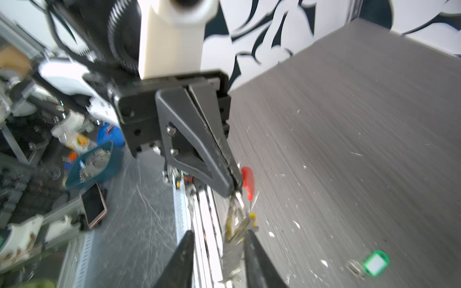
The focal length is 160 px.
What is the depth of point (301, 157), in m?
0.430
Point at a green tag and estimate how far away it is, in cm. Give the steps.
Position in the image: (377, 263)
Endpoints: (367, 273), (385, 253)
Size in the image = √((385 − 367)² + (273 − 253)²) = 27 px
Actual size ≈ 4.8 cm
Depth = focal length × actual size / size in the image = 160 × 4.8 / 27 = 28.4 cm
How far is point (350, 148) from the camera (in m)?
0.395
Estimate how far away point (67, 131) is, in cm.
70.0
